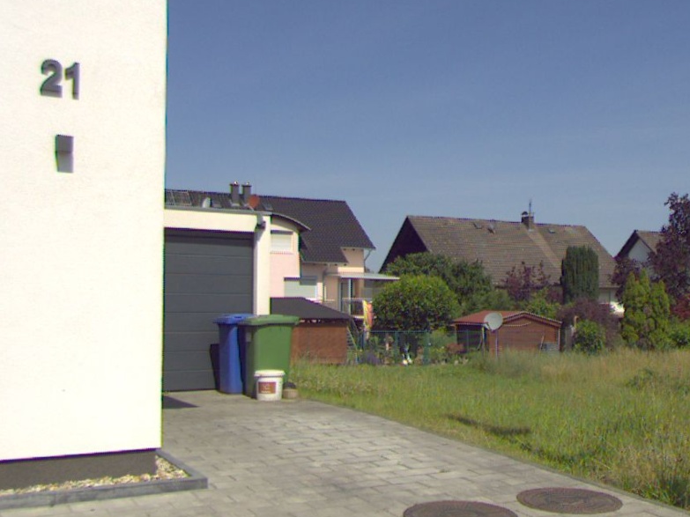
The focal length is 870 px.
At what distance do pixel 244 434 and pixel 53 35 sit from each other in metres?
3.74

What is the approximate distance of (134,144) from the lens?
21.1 feet

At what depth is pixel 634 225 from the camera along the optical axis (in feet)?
246

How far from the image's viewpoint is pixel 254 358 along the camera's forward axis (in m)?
11.7

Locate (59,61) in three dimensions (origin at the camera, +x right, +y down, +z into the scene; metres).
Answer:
(-1.89, -1.27, 6.20)

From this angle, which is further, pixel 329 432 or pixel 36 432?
pixel 329 432

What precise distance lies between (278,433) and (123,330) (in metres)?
2.28

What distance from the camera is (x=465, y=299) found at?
51883 mm

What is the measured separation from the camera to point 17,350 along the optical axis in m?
6.06

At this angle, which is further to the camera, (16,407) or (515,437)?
(515,437)

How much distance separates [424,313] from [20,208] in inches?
1364

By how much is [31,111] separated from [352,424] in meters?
4.10

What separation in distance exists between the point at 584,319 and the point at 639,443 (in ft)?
112

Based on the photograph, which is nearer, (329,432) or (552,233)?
(329,432)

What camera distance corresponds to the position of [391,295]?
132 ft

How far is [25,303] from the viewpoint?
607 centimetres

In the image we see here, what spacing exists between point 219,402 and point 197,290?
9.43 feet

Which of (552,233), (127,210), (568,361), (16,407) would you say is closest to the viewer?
(16,407)

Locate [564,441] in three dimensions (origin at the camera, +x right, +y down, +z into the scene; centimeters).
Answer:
(212, 170, 812)

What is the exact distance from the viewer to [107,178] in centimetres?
634

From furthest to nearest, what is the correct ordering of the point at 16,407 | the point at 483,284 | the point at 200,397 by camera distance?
the point at 483,284
the point at 200,397
the point at 16,407

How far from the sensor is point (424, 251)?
5868cm

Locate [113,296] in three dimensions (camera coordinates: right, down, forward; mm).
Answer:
(-1592, 263, 6317)
